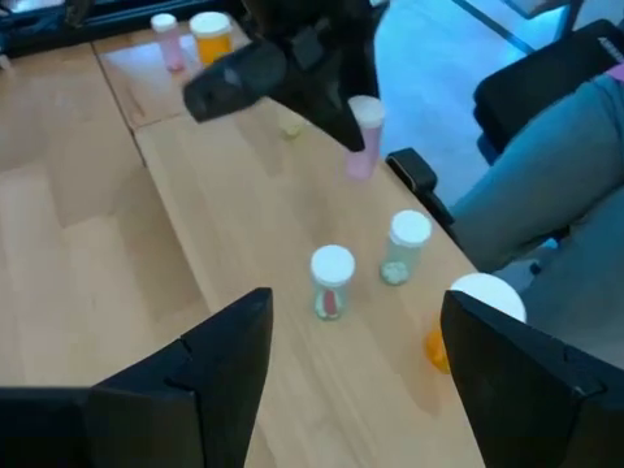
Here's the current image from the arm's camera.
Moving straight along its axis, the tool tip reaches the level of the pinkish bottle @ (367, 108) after 19.6 centimetres.
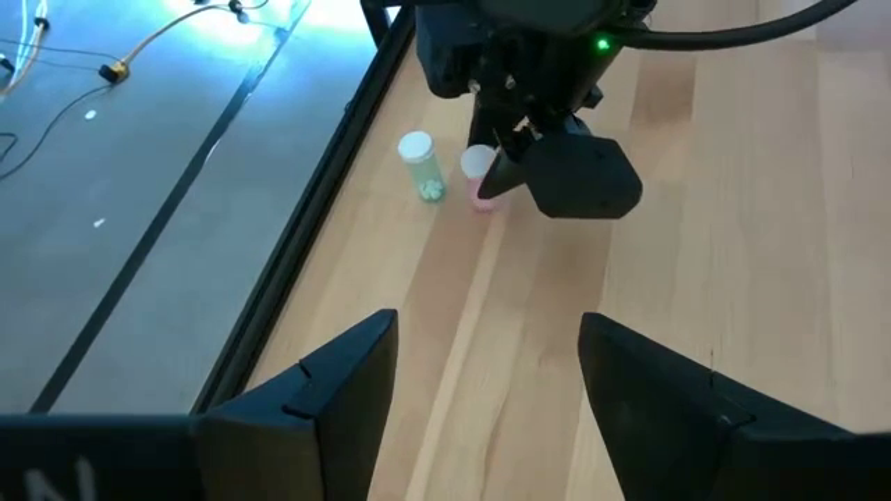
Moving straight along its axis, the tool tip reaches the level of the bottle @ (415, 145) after 25.5 centimetres.
